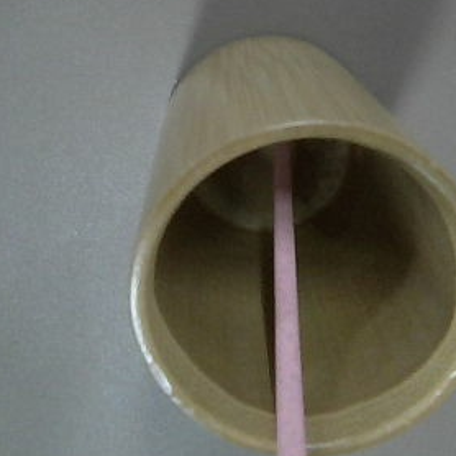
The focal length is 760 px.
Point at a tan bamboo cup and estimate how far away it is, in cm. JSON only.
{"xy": [392, 255], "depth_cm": 21.9}
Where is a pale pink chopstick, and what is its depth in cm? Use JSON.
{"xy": [287, 314], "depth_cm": 18.5}
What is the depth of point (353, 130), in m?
0.153
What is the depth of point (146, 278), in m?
0.167
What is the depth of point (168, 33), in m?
0.277
